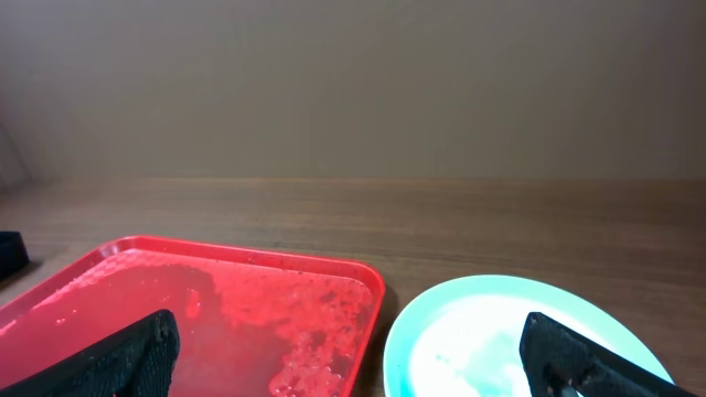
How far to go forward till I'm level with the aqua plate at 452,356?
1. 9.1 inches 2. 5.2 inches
2
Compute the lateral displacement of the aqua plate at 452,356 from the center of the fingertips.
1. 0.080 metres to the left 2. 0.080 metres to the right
2
